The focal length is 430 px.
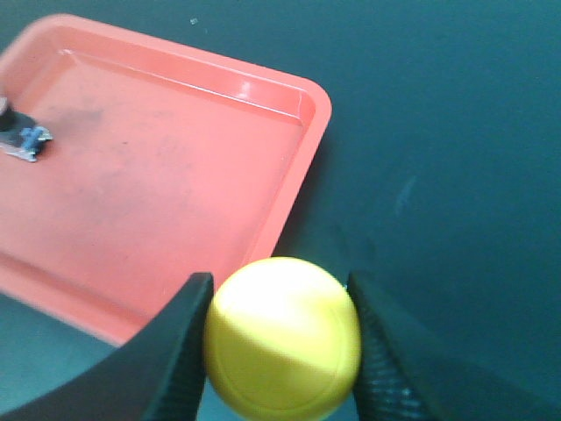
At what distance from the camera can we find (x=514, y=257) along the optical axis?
34.5 cm

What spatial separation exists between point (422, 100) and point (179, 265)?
0.275 metres

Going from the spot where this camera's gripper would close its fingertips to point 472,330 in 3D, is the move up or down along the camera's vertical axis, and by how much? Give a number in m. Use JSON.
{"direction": "down", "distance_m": 0.068}

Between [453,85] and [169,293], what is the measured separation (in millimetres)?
329

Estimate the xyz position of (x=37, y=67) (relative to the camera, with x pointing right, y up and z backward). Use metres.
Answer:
(-0.253, 0.135, -0.457)

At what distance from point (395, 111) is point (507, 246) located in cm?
15.6

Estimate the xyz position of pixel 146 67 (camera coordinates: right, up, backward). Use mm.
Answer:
(-137, 132, -450)

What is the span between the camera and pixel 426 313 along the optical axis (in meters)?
0.329

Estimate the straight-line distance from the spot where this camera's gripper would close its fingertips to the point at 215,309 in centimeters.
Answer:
2.5

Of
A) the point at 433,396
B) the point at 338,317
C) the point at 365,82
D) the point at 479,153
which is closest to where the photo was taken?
the point at 433,396

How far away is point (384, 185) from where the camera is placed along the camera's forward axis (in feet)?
1.251

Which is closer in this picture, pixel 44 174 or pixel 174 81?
pixel 44 174

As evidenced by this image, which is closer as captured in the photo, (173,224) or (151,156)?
(173,224)

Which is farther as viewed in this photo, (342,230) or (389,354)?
(342,230)

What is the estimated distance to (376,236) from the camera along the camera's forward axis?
36.0cm

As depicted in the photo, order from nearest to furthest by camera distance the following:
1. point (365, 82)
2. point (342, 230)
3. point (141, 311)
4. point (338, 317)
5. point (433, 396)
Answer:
1. point (433, 396)
2. point (338, 317)
3. point (141, 311)
4. point (342, 230)
5. point (365, 82)

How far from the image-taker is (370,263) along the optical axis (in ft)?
1.145

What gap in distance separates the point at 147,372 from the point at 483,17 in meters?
0.516

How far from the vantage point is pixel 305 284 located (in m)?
0.104

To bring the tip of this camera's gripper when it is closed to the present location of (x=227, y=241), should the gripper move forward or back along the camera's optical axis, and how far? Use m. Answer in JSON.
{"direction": "forward", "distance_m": 0.241}

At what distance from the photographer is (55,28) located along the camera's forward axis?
0.457 metres

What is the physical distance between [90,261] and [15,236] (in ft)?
0.245

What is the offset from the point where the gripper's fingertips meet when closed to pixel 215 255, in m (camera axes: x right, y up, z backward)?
(-0.053, -0.019, -0.236)

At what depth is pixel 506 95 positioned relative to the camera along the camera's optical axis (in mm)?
420

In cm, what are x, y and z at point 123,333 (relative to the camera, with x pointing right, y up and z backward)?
(-10.8, -9.5, -30.2)

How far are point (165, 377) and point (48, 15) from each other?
0.565 metres

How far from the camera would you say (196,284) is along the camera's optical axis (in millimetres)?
108
